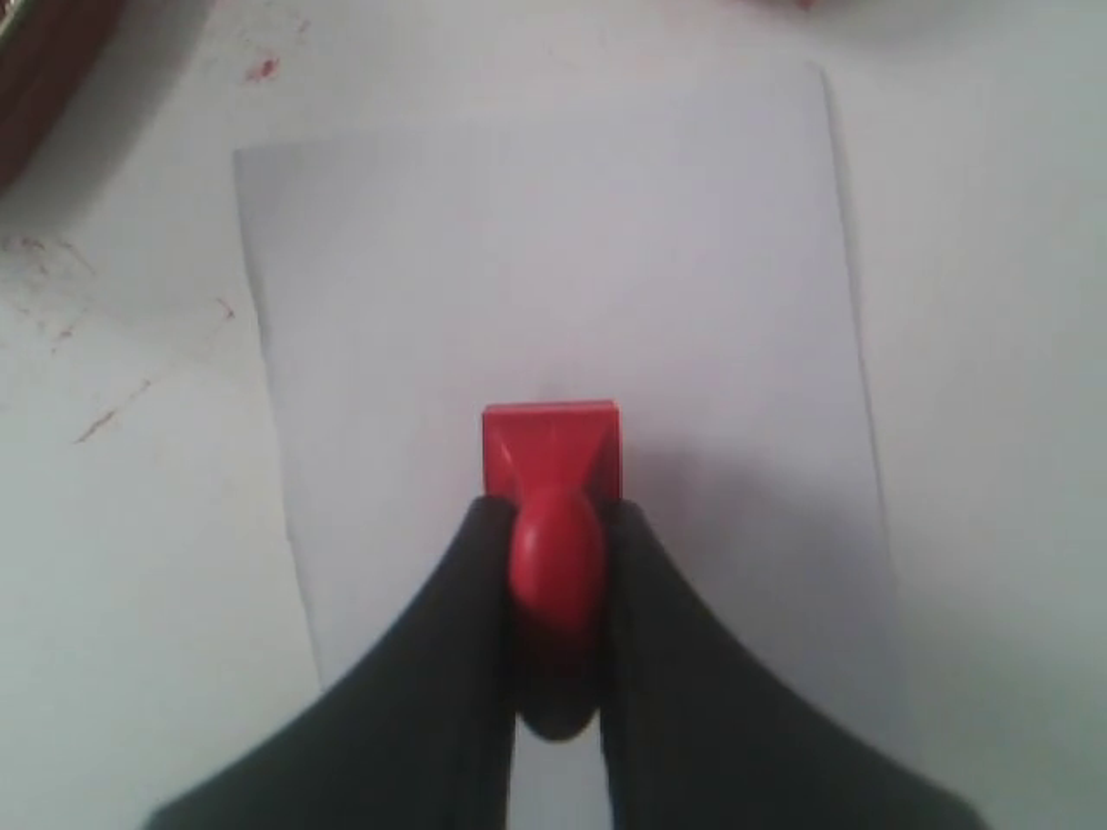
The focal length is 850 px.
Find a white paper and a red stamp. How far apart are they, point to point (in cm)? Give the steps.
White paper: pixel (573, 275), depth ≈ 16.0 cm
Red stamp: pixel (550, 453), depth ≈ 11.5 cm
Offset across the image ≈ 3.0 cm
Depth offset = 16.0 − 11.5 = 4.5 cm
Distance = √(offset across the image² + depth offset²) = √(3.0² + 4.5²) = 5.4 cm
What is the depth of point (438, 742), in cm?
6.7
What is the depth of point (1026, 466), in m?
0.158
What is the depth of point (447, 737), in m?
0.068
